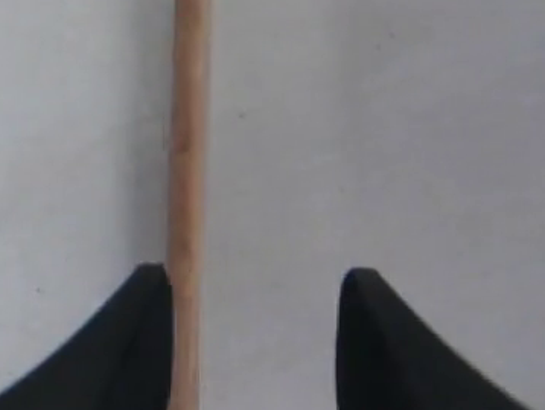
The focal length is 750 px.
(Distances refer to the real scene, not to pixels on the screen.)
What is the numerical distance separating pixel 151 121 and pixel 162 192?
15 millimetres

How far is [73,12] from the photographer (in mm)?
145

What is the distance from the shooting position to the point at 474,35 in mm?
158

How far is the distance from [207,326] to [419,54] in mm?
73

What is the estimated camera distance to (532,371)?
0.577 ft

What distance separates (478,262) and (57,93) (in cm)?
9.7

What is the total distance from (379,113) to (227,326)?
0.06m

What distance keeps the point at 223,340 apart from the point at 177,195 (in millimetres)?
34

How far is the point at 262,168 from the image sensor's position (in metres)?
0.16

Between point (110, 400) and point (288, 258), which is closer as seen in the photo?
point (110, 400)

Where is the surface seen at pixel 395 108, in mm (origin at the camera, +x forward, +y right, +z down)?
(159, 26, -20)

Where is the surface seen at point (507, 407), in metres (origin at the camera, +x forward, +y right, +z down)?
(0.081, 0.024, 0.021)

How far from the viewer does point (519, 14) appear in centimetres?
15.8

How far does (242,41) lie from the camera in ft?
0.50

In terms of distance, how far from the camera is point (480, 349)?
17.3cm

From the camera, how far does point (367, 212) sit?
0.16m

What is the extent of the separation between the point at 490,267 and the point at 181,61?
81 mm

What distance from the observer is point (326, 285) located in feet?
0.54

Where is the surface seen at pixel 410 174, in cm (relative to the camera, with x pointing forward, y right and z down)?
(16.2, 2.9, -0.7)

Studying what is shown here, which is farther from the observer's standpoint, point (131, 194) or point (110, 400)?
point (131, 194)

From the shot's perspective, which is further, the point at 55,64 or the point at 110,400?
the point at 55,64
